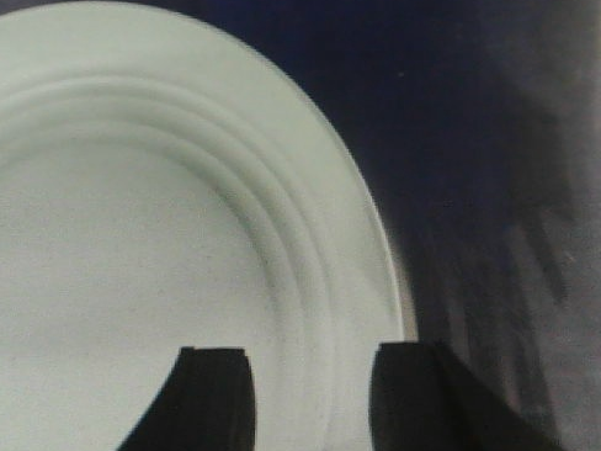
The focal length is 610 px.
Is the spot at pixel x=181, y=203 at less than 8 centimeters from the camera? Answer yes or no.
No.

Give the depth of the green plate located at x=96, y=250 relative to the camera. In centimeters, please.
20.1 centimeters.

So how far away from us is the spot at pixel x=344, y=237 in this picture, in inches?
6.9 inches.

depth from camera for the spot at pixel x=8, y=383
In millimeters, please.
196 millimeters.

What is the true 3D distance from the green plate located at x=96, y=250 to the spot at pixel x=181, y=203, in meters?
0.032 meters.

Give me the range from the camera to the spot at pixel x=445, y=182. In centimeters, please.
18.4 centimeters.

